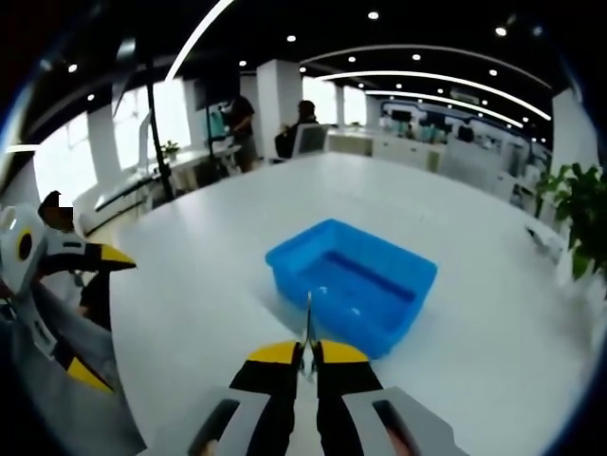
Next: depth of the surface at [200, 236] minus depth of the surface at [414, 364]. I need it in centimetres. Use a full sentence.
Behind the surface at [414, 364], at a greater camera distance, sits the surface at [200, 236], by 22.4 cm.
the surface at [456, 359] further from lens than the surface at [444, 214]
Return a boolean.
False
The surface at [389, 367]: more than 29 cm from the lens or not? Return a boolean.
False
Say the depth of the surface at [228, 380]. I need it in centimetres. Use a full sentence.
From the lens, the surface at [228, 380] is about 15.3 cm away.
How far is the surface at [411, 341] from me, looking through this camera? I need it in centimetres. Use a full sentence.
Along the camera's viewing axis, the surface at [411, 341] is 18.1 cm out.
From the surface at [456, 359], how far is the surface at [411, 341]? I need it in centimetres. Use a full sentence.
Going straight from the surface at [456, 359] to the surface at [411, 341] covers 6.5 cm.
